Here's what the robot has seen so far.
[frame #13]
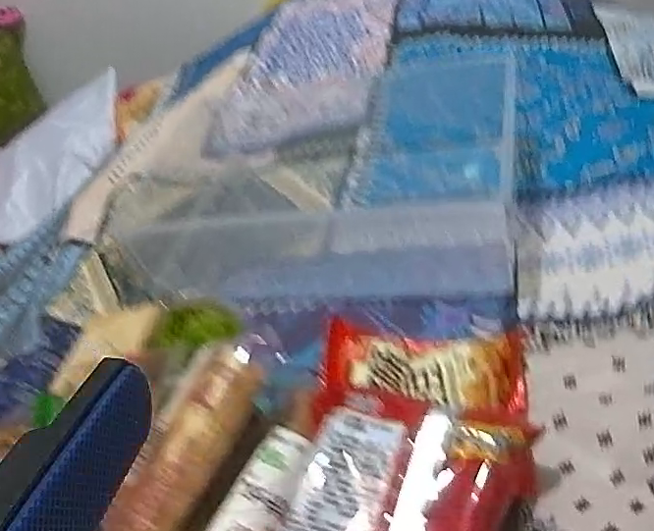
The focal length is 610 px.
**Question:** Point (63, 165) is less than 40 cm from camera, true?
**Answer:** Nope

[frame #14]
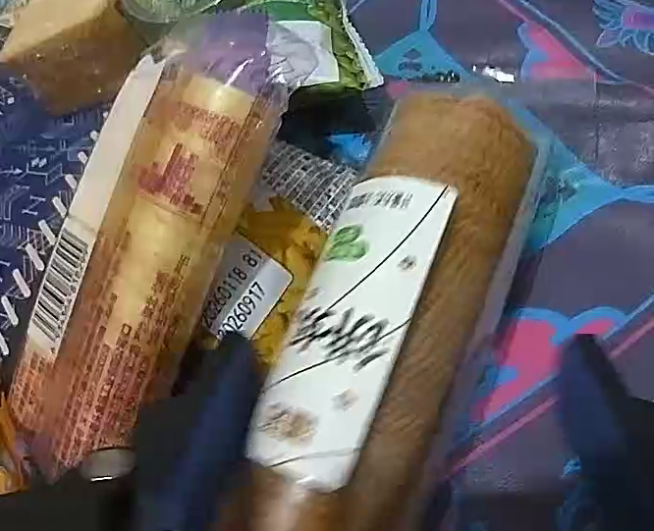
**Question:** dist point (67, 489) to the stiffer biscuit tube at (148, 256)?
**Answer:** Approximately 5.5 cm

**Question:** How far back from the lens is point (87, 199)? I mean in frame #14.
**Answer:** Approximately 13.2 cm

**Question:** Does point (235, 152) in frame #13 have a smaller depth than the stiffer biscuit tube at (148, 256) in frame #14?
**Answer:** Nope

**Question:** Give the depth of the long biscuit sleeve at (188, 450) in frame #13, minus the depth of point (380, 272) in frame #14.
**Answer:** 12.1 cm

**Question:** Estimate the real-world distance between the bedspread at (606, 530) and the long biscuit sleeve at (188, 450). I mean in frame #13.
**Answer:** Approximately 16.4 cm

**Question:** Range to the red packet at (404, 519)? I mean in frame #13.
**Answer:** Approximately 19.4 cm

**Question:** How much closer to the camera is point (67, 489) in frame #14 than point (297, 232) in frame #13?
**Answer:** 25.6 cm

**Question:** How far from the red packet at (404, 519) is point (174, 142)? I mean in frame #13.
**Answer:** Approximately 48.6 cm

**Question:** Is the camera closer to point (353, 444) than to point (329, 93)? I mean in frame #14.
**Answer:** Yep

